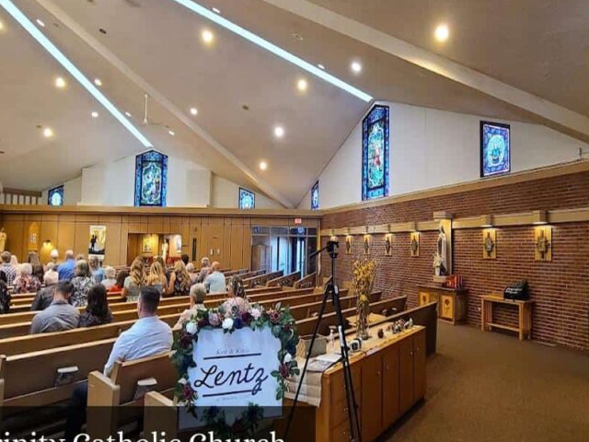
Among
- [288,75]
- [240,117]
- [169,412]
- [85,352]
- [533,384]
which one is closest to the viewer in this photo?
[169,412]

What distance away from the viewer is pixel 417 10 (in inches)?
184

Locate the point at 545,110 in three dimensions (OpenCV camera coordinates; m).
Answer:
(3.26, -1.44, 5.09)

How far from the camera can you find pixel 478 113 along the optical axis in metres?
7.53

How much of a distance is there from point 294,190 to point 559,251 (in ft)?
33.9

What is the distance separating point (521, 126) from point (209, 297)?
602 centimetres

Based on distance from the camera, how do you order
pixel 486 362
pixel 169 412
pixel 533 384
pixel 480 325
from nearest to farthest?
pixel 169 412
pixel 533 384
pixel 486 362
pixel 480 325

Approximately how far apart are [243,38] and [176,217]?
8929 millimetres

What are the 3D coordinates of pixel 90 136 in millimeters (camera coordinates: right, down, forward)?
(-6792, -2863, 15212)

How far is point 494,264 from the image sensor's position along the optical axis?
24.5 feet

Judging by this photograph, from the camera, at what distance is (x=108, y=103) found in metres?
13.9

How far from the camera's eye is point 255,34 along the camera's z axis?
327 inches

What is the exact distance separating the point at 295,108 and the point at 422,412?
850 cm

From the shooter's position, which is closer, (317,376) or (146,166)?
(317,376)

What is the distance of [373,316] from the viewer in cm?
546

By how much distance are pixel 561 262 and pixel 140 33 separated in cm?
936

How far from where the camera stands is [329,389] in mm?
2835

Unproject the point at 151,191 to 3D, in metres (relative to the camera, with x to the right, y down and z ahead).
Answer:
(-5.48, -1.18, 17.29)

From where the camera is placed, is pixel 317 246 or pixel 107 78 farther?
pixel 317 246

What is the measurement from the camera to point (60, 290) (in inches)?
164

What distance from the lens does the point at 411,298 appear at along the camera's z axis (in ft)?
31.6

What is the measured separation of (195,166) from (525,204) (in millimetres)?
12872

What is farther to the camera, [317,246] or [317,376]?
[317,246]
